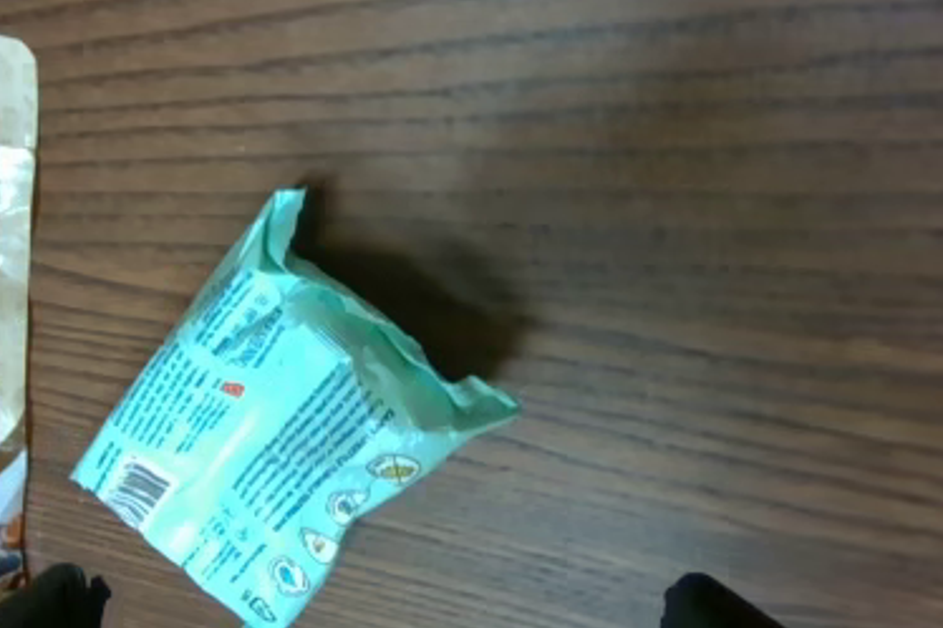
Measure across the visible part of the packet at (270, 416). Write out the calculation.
True span ~ 6.4 cm
Edges: (179, 326), (367, 513)
Apparent span = sqrt((367 - 179)**2 + (513 - 326)**2) = 265 px
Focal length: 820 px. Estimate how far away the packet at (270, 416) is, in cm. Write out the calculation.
Distance = focal length * true span / apparent span = 820 * 6.4 / 265 = 19.8 cm
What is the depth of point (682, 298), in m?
0.183
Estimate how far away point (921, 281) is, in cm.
16.6
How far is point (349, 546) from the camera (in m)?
0.240
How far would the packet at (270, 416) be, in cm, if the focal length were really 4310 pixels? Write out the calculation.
Distance = focal length * true span / apparent span = 4310 * 6.4 / 265 = 104.1 cm
